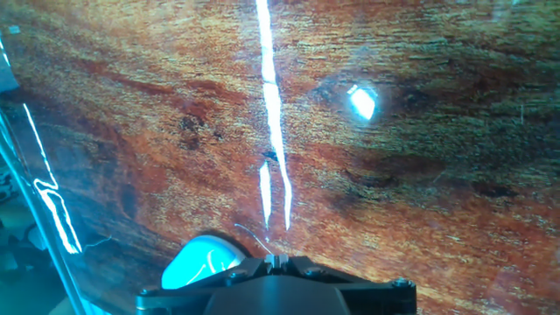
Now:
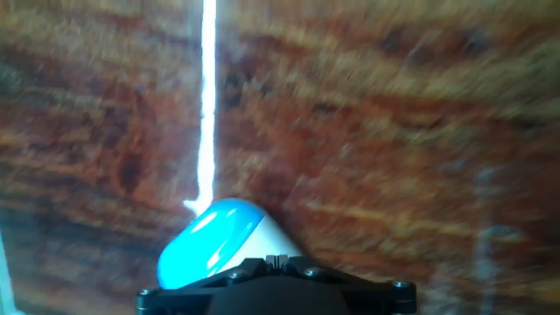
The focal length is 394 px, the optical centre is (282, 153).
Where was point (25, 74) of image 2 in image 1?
[35, 111]
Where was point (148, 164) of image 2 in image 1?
[140, 195]
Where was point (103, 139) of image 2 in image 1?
[102, 170]
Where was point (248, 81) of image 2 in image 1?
[202, 127]
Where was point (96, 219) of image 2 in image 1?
[115, 235]
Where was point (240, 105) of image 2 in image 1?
[199, 147]
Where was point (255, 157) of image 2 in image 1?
[223, 197]
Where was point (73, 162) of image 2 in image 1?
[86, 187]
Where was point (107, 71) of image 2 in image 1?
[90, 111]
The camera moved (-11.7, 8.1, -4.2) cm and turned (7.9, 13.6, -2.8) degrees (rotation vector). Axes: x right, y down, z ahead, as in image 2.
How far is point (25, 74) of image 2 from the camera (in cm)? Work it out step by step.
In image 1: (35, 111)
Lens distortion: small
With the camera's turn undone = (35, 111) rotated by (-7.9, -13.6, 2.8) degrees = (-117, 146)
Disparity in x = -117 - 25 = -142 px
Pixels from centre = -117 - 282 = -399 px
Depth = (focal length * move right - pixels from centre * move ahead) / disparity = (394 * (-11.7) - (-399) * (-4.2)) / (-142) = (-4609.8 - 1675.8) / (-142) = -6285.6 / (-142) = 44.3 cm
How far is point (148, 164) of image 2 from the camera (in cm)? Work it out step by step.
In image 1: (140, 195)
Lens distortion: small
With the camera's turn undone = (140, 195) rotated by (-7.9, -13.6, 2.8) degrees = (13, 250)
Disparity in x = 13 - 148 = -135 px
Pixels from centre = 13 - 282 = -269 px
Depth = (focal length * move right - pixels from centre * move ahead) / disparity = (394 * (-11.7) - (-269) * (-4.2)) / (-135) = (-4609.8 - 1129.8) / (-135) = -5739.6 / (-135) = 42.5 cm
